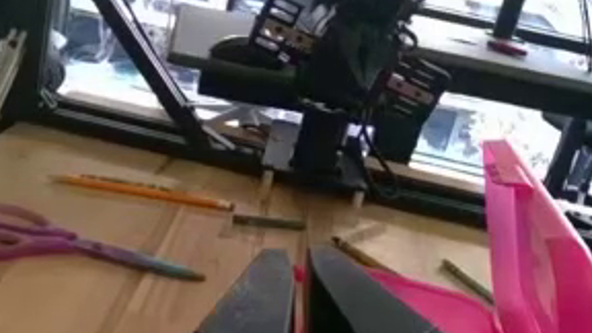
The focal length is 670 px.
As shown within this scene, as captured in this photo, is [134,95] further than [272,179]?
Yes

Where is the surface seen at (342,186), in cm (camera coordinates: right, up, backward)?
(5.0, -2.2, -76.9)

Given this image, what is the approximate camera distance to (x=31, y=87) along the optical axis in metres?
0.76

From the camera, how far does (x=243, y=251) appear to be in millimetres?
598

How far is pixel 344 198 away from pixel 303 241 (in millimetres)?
143

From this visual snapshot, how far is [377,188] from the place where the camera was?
0.80 meters

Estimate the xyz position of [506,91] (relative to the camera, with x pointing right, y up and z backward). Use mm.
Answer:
(344, 124, -1151)

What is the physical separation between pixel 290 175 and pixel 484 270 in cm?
22.8

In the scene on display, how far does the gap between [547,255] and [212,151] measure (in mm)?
483

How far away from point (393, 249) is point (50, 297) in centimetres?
35.3

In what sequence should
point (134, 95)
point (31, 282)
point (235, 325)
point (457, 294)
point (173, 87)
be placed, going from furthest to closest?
point (134, 95)
point (173, 87)
point (457, 294)
point (31, 282)
point (235, 325)

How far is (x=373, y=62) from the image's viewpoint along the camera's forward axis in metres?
0.60

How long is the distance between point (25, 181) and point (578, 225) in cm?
63.9

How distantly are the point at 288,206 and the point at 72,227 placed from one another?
24.4 cm

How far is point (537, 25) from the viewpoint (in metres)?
3.39

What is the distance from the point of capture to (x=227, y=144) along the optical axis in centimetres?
78.6

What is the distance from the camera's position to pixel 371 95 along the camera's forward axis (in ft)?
2.02

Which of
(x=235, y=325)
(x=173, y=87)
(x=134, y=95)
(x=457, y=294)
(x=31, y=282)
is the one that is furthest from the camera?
(x=134, y=95)

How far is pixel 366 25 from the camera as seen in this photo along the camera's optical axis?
0.61m

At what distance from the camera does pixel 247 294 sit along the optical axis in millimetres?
86

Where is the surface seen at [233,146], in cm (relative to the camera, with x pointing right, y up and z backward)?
(-7.6, 2.3, -78.6)

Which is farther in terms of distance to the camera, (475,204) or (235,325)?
(475,204)
